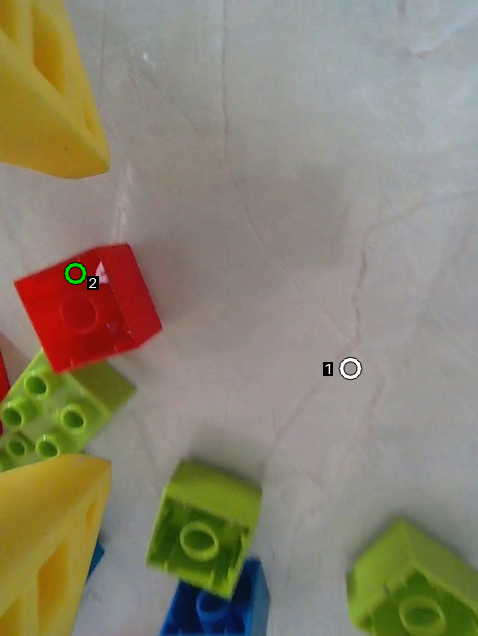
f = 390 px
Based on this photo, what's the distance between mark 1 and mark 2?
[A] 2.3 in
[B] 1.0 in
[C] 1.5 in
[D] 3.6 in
[D]
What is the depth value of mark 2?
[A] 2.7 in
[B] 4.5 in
[B]
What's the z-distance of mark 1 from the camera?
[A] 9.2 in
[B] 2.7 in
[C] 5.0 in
[C]
